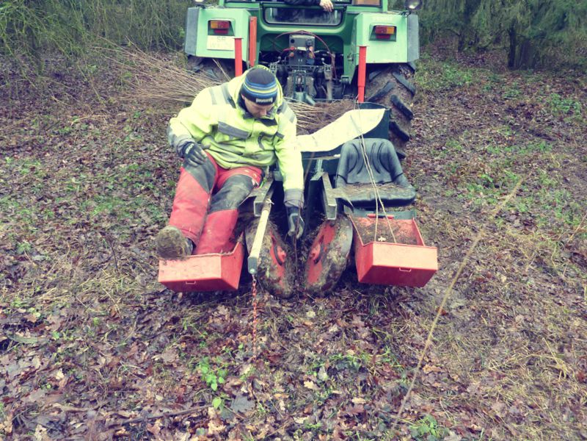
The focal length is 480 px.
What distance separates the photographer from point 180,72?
4.76 m

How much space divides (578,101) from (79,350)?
689cm

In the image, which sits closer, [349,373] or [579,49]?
[349,373]

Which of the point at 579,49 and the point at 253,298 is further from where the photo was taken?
the point at 579,49

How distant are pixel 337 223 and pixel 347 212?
5.5 inches

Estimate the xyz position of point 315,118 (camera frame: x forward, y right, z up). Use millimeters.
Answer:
(4066, 191, 866)

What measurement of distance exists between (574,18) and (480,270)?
503 cm

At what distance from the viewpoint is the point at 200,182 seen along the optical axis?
3045 millimetres

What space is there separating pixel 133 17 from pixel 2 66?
6.30 ft

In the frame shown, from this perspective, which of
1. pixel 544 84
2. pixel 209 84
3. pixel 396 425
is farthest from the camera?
pixel 544 84

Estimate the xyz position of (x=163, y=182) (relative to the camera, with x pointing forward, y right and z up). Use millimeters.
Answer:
(4543, -1233, 360)

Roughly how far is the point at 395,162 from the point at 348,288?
1.10m

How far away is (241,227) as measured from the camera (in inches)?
125

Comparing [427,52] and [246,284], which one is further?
[427,52]

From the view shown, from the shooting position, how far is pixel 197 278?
259cm

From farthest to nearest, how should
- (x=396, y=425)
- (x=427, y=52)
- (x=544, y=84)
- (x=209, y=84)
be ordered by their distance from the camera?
(x=427, y=52)
(x=544, y=84)
(x=209, y=84)
(x=396, y=425)

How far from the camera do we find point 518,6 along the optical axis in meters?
7.08

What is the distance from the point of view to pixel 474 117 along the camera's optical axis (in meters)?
6.61

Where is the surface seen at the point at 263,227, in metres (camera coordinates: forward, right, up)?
(2.68, -0.17, -0.04)

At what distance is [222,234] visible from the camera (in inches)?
115

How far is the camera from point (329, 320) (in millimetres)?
2869

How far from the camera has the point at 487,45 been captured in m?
8.82

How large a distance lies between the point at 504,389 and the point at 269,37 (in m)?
3.76
